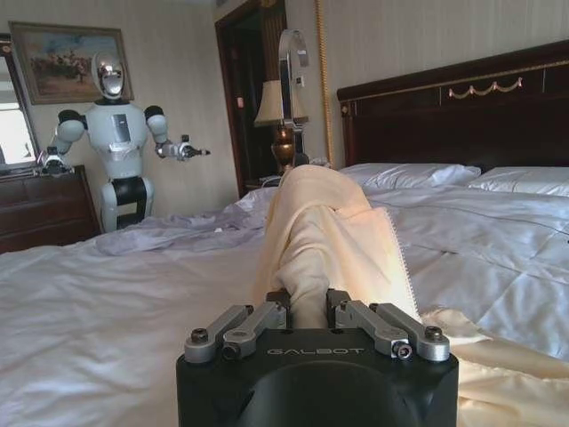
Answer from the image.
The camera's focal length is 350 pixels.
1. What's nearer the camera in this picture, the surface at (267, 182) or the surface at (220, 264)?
the surface at (220, 264)
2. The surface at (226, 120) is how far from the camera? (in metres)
3.86 meters
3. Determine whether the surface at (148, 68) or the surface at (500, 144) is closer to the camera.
the surface at (500, 144)
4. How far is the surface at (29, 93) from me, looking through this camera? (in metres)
2.78 meters
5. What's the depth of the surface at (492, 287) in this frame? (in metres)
0.72 meters
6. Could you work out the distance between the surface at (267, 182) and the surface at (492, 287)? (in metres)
1.97 meters
